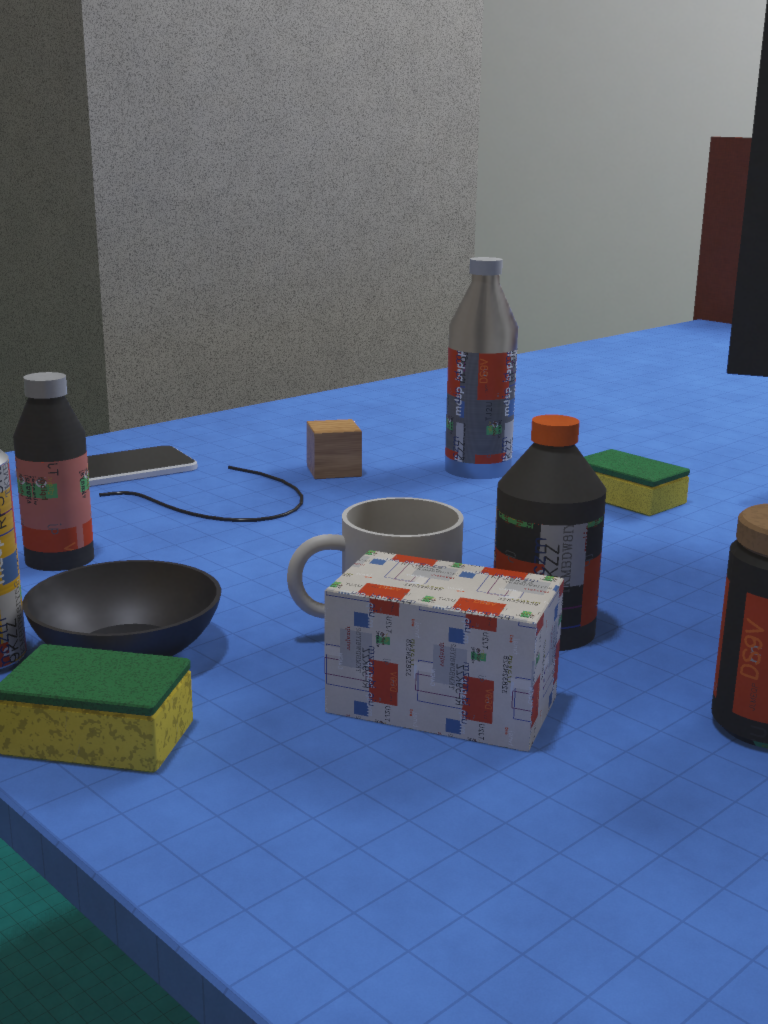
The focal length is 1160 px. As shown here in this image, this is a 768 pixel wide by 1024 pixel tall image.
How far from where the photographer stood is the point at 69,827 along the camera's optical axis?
55.9cm

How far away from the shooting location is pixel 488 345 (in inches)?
41.92

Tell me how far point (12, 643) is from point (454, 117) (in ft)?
5.104

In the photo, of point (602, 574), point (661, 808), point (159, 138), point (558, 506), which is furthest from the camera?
point (159, 138)

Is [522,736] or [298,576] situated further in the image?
[298,576]

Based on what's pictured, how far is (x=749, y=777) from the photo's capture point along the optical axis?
0.609 meters

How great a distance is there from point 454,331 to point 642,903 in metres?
0.662

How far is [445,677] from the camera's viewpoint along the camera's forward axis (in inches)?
24.96

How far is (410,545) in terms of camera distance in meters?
0.715

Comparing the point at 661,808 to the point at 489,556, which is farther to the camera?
the point at 489,556

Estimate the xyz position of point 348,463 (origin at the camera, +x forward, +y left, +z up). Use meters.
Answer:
(1.101, 0.034, 0.046)

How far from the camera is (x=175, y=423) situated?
50.83 inches

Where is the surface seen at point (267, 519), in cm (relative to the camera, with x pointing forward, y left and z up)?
(98.4, 9.8, -0.6)

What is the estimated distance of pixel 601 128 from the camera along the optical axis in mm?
3054

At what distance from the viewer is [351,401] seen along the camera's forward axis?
1401mm

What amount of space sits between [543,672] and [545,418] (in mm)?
179

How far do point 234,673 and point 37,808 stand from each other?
16.9cm
